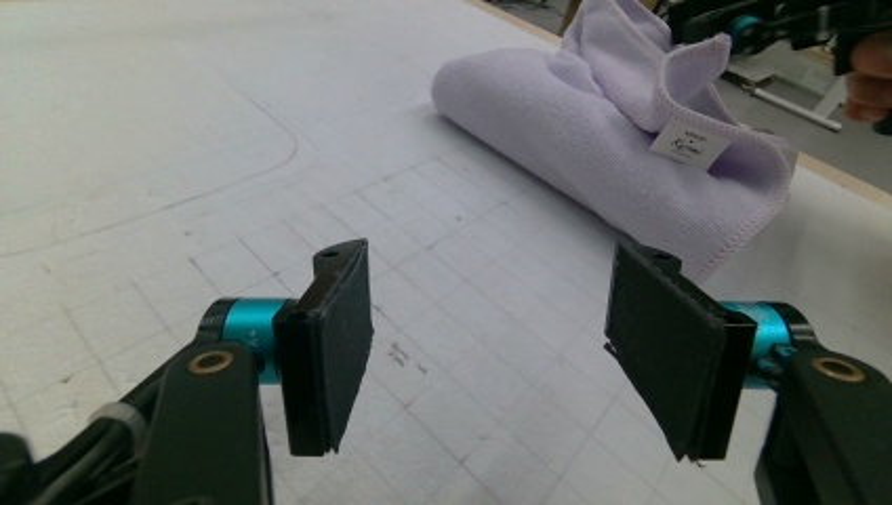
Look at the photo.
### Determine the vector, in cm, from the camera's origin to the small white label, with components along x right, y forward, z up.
(11.0, 20.3, 4.8)

